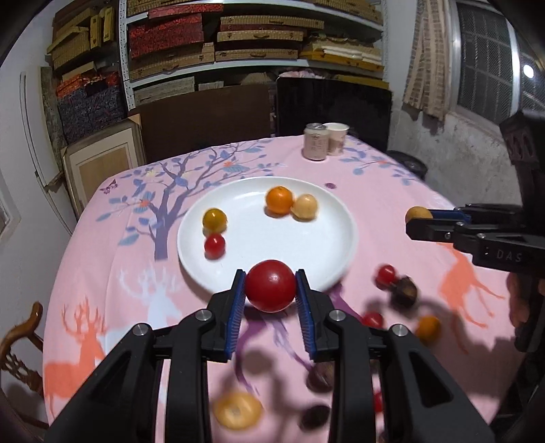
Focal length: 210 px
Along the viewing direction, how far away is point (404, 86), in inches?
45.3 inches
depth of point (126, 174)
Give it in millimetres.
507 millimetres
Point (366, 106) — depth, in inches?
51.0 inches
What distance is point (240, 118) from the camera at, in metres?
1.206 metres
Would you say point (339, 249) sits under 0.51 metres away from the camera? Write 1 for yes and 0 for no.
1
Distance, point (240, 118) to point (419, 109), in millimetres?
1297 millimetres
